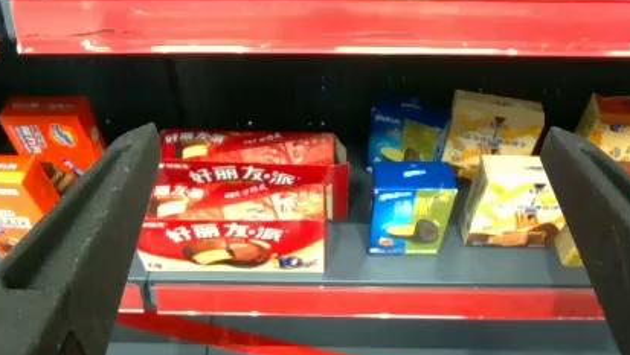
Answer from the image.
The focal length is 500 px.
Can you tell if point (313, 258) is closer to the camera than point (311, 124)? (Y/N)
Y
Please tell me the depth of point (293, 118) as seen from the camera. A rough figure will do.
74 cm
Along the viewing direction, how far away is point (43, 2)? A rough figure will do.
32 cm
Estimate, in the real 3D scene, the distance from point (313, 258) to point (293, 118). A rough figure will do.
22 cm
